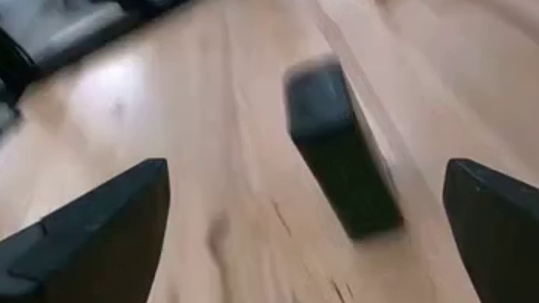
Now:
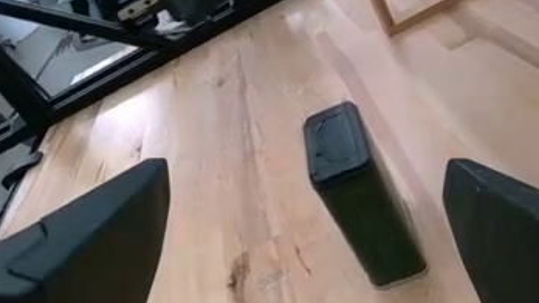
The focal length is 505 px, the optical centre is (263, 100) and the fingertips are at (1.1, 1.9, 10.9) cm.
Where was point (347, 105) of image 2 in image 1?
[332, 68]
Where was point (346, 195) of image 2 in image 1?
[325, 148]
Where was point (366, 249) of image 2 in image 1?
[344, 204]
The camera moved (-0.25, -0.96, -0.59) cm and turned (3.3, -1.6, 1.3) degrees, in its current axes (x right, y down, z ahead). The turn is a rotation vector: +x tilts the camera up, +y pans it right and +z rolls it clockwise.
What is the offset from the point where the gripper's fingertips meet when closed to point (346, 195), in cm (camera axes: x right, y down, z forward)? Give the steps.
Match in image 1: (325, 148)
Lens distortion: small
Corrected for the turn = (325, 148) rotated by (-3.3, 1.6, -1.3) degrees = (341, 176)
Parallax in y = 176 - 195 = -19 px
Pixels from centre = 176 - 100 = 76 px
Depth = (focal length * move down - pixels from centre * move ahead) / parallax = (505 * (-0.96) - 76 * (-0.59)) / (-19) = (-484.8 - (-44.84)) / (-19) = -439.96 / (-19) = 23.2 cm
Right of the camera = (x - centre x) * depth / focal length = (346 - 263) * 23.2 / 505 = 3.8 cm
Down from the camera = (y - centre y) * depth / focal length = (195 - 100) * 23.2 / 505 = 4.4 cm
Offset = (right, down, depth) - fingertips = (3.8, 4.4, 23.2) - (1.1, 1.9, 10.9) = (2.7, 2.5, 12.3) cm
Between the fingers? no
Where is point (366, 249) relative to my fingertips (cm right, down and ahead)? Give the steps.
Match in image 1: (344, 204)
Lens distortion: small
Corrected for the turn = (344, 204) rotated by (-3.3, 1.6, -1.3) degrees = (362, 233)
Parallax in y = 233 - 249 = -16 px
Pixels from centre = 233 - 100 = 133 px
Depth = (focal length * move down - pixels from centre * move ahead) / parallax = (505 * (-0.96) - 133 * (-0.59)) / (-16) = (-484.8 - (-78.47)) / (-16) = -406.33 / (-16) = 25.4 cm
Right of the camera = (x - centre x) * depth / focal length = (366 - 263) * 25.4 / 505 = 5.2 cm
Down from the camera = (y - centre y) * depth / focal length = (249 - 100) * 25.4 / 505 = 7.5 cm
Offset = (right, down, depth) - fingertips = (5.2, 7.5, 25.4) - (1.1, 1.9, 10.9) = (4.1, 5.6, 14.5) cm
Between the fingers? no
